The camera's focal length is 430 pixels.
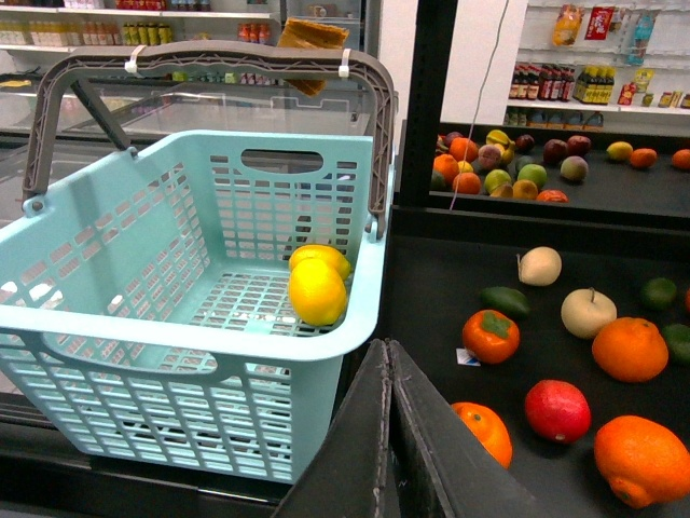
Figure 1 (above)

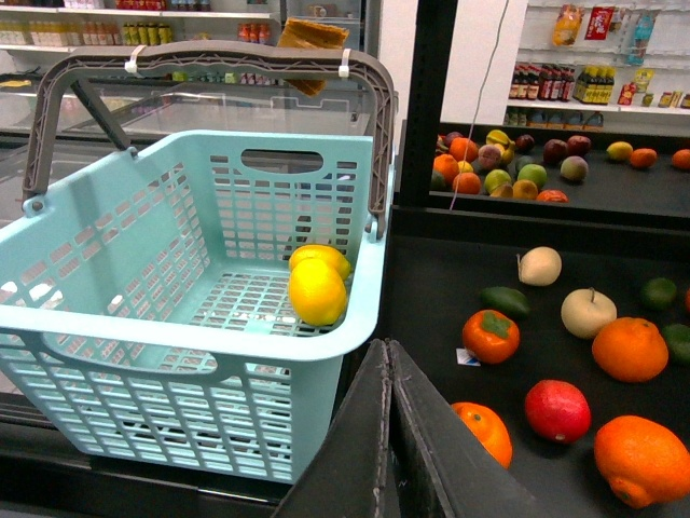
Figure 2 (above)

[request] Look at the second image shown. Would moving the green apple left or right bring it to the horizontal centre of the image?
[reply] left
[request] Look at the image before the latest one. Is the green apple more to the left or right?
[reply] right
